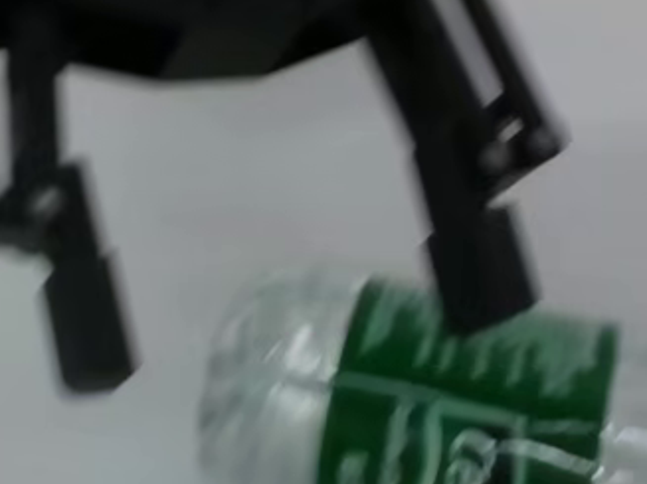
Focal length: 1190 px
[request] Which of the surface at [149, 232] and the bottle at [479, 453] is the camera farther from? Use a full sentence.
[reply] Comparing the surface at [149, 232] with the bottle at [479, 453], the object at greater depth is the surface at [149, 232].
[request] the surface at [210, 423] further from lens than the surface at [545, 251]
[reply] no
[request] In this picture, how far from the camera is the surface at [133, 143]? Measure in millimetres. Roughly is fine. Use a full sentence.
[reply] The distance between the lens and the surface at [133, 143] is 363 mm.
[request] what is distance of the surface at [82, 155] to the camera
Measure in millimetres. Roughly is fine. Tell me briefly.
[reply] The surface at [82, 155] sits 360 mm from the camera.
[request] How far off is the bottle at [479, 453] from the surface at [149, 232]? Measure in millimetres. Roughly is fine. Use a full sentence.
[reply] The distance from the surface at [149, 232] to the bottle at [479, 453] is 139 mm.
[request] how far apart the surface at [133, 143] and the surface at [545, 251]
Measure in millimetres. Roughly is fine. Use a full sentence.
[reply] Taking depth into account, the surface at [133, 143] and the surface at [545, 251] are 126 mm apart.
